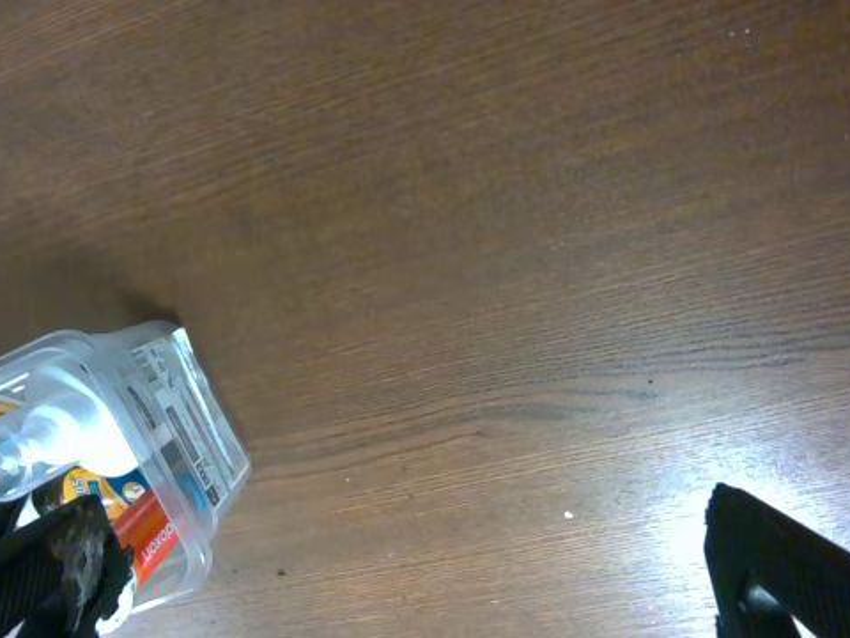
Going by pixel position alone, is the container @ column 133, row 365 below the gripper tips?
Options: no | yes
no
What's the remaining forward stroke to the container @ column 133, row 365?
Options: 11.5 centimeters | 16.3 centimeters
16.3 centimeters
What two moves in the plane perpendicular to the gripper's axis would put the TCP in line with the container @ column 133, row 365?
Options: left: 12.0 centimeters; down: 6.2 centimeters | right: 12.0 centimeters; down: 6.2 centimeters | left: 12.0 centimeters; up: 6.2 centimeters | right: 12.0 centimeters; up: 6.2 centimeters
left: 12.0 centimeters; down: 6.2 centimeters
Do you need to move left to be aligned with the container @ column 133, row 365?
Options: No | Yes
Yes
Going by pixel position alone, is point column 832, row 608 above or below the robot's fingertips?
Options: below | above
below
